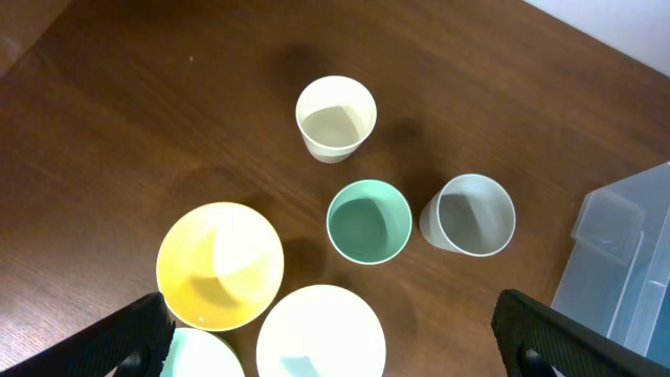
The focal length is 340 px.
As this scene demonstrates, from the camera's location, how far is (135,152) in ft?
1.278

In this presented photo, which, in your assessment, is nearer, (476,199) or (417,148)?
(476,199)

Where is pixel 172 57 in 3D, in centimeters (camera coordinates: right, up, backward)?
(-20.3, 16.4, -41.9)

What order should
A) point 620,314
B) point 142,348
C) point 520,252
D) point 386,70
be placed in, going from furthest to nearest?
point 386,70, point 520,252, point 620,314, point 142,348

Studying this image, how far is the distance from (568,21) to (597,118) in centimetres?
14.5

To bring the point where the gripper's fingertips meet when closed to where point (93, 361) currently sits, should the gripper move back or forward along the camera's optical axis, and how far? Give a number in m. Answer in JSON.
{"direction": "back", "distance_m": 0.029}

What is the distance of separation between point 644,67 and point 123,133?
689 mm

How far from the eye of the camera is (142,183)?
15.06 inches

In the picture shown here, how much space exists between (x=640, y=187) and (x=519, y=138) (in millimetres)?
133

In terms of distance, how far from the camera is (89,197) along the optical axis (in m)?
0.375

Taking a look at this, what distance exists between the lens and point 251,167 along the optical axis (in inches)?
15.59

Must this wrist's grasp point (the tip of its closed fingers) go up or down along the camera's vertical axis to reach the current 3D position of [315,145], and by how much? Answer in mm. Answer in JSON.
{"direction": "up", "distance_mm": 76}

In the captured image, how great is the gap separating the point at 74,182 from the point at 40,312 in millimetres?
138

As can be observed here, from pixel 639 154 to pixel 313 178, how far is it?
0.424 m

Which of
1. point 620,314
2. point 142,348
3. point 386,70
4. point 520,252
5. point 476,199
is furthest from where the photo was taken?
point 386,70

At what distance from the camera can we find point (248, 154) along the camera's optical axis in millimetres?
399

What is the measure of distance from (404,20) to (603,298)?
0.392 m

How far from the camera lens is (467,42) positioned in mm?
455

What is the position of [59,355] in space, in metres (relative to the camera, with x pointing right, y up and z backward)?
(-0.050, -0.030, -0.061)

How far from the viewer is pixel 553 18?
0.475 m

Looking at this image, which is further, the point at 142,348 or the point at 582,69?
the point at 582,69

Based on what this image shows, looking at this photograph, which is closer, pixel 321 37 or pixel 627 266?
pixel 627 266

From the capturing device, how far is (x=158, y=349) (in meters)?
0.089

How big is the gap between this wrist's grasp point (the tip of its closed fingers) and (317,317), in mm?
279

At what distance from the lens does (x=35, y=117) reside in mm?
390

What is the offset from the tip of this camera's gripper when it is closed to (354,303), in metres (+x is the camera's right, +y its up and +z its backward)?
(0.019, -0.078, -0.237)

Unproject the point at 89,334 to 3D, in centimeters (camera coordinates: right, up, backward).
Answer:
(-5.0, -3.0, -6.9)
